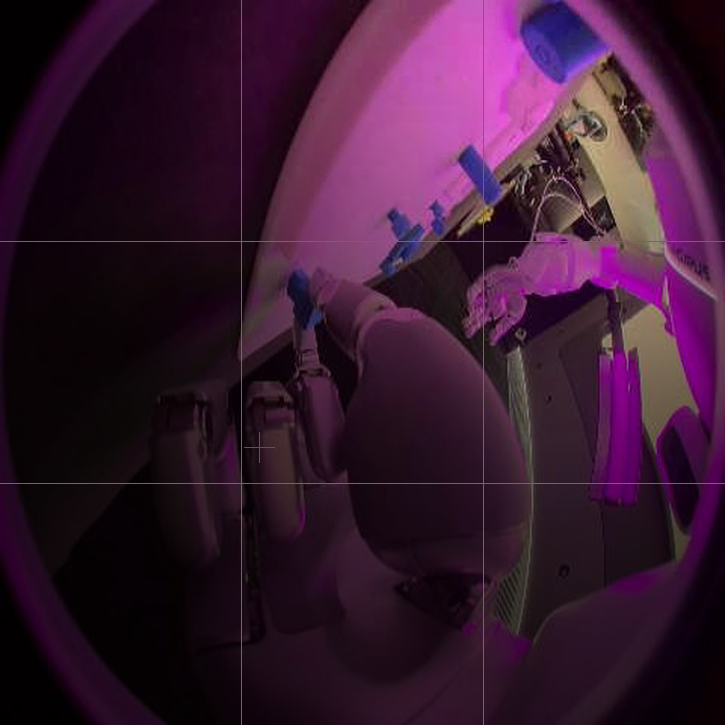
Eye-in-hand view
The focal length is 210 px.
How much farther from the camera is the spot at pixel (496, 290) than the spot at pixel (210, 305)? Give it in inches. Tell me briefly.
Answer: by 12.0 in
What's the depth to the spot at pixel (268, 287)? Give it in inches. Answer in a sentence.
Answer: Its depth is about 4.3 in.
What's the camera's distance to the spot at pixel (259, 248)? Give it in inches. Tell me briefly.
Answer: About 3.1 in.
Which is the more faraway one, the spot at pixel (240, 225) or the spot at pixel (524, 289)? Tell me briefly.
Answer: Probably the spot at pixel (524, 289).
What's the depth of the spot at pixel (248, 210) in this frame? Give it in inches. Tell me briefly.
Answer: 2.4 in, roughly.
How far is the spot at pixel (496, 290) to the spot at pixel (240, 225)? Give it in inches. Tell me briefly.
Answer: Looks like 19.4 in.
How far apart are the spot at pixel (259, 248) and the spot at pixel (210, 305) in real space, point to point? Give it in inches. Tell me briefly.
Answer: Just about 1.4 in.
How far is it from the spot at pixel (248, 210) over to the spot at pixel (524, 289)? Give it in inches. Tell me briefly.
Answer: 20.5 in or so.
